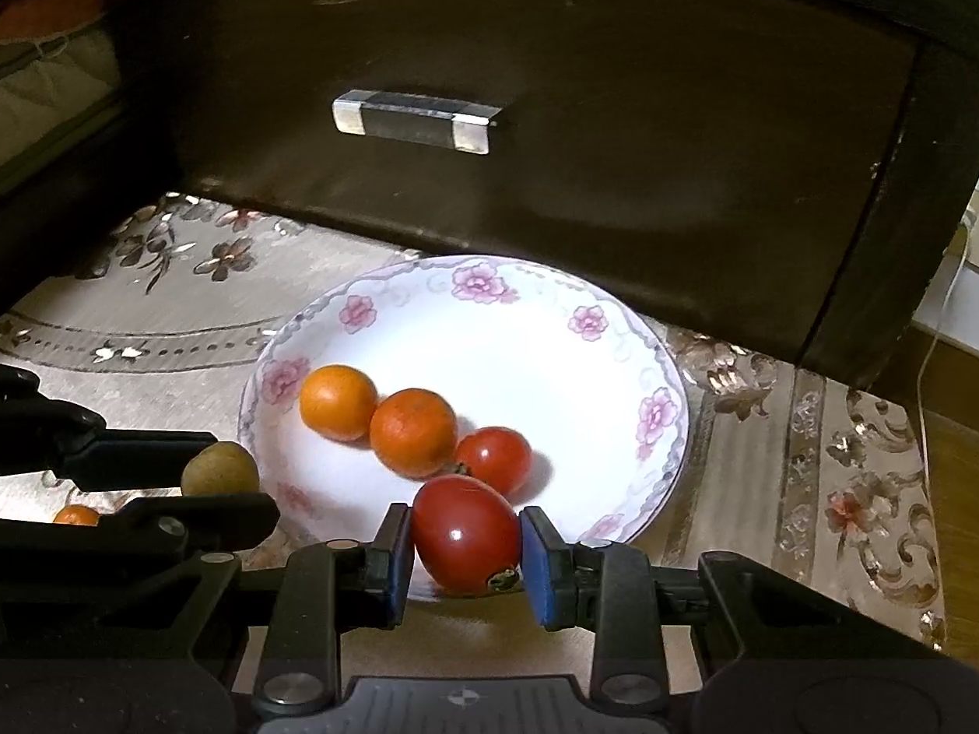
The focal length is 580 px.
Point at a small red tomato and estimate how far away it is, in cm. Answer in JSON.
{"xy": [464, 532], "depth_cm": 13.1}
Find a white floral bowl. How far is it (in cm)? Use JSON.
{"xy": [525, 345], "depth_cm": 28.0}
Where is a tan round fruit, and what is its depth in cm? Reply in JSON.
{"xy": [222, 468], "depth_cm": 15.7}
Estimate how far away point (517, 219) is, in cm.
30.2
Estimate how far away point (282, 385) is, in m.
0.246
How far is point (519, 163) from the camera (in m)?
0.278
